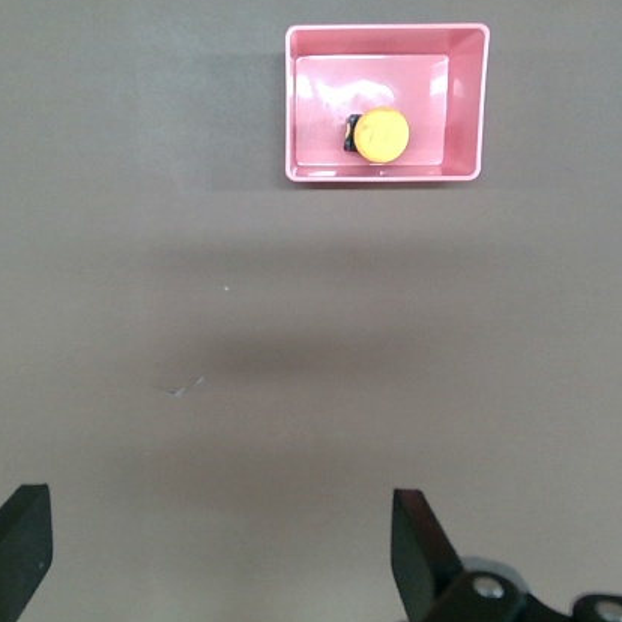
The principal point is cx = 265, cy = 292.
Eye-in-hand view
> Report the 3D vector pointing from the gripper's fingertips to the yellow button. Axes: x right, y down, z forward. Units: cm.
(9.5, -17.8, 24.7)
